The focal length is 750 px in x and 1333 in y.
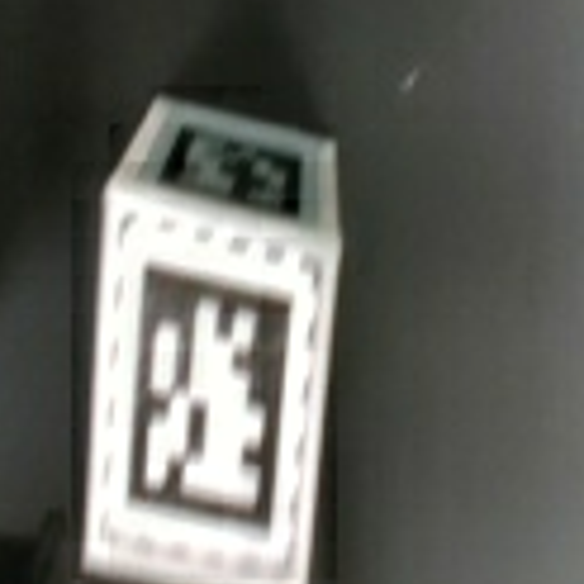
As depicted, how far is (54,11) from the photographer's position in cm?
12.5

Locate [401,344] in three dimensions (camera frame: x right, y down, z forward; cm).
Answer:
(2.0, 0.5, 13.4)

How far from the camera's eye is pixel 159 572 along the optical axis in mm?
108

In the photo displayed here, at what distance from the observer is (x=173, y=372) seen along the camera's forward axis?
4.05 inches

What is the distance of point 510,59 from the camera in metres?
0.124

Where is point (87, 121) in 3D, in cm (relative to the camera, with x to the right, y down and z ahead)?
(-3.4, -1.6, 12.8)

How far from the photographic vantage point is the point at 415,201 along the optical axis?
0.423 ft

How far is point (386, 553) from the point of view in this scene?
141 mm

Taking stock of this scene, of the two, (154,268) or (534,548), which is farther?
(534,548)

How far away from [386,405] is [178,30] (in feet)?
0.171

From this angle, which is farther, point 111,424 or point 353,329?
point 353,329

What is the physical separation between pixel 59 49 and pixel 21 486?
4.5 centimetres

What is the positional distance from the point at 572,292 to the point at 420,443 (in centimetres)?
3.1

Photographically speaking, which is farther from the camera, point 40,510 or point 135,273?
point 40,510

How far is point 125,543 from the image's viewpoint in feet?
0.351

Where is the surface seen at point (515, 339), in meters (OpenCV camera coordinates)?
(0.040, 0.005, 0.133)

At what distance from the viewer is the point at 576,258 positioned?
0.130 m

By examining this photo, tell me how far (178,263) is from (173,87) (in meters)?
0.032

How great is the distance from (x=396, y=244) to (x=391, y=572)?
0.036 metres

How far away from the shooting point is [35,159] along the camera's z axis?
5.08 inches
